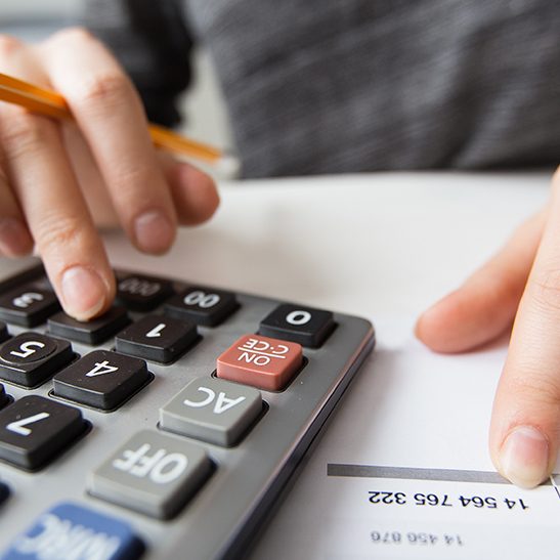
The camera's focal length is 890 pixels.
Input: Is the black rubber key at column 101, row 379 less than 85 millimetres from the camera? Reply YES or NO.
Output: NO
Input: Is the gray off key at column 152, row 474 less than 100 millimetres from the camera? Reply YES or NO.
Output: NO
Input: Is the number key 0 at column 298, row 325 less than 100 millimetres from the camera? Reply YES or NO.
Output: NO
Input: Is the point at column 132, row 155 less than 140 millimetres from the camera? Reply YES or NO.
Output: NO
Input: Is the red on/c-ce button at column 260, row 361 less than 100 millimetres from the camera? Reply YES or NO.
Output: NO
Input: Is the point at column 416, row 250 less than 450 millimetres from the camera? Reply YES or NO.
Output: YES
